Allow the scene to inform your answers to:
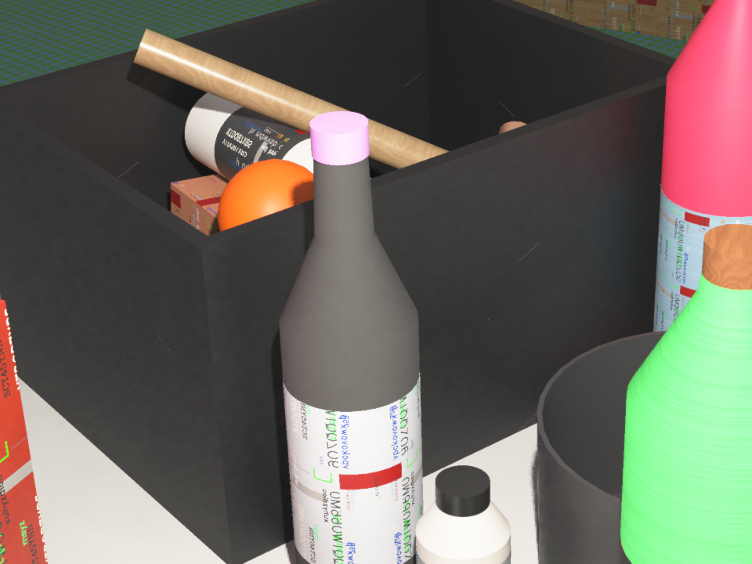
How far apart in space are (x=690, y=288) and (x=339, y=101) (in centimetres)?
34.8

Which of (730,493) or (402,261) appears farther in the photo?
(402,261)

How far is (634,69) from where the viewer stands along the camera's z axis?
44.88 inches

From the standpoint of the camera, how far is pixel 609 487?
3.411 ft

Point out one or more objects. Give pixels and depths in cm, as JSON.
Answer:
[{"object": "bottle", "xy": [463, 522], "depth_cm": 88.0}]

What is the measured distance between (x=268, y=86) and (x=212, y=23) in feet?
10.154

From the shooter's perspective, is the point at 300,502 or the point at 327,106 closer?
the point at 300,502

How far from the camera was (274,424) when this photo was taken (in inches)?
38.36

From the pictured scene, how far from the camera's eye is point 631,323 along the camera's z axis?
3.774ft

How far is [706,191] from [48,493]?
1.546ft

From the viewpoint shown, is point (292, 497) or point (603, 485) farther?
point (603, 485)

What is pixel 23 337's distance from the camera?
1.168 meters

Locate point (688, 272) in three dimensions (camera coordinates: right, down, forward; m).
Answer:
(0.207, -0.006, 1.080)

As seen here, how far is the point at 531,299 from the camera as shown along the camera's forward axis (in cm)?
107.5

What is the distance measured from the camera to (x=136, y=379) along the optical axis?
3.359 feet

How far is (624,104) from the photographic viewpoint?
1061 millimetres

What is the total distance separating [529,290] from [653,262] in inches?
4.66

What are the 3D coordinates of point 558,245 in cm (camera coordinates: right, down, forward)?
(12.0, -2.4, 107.2)
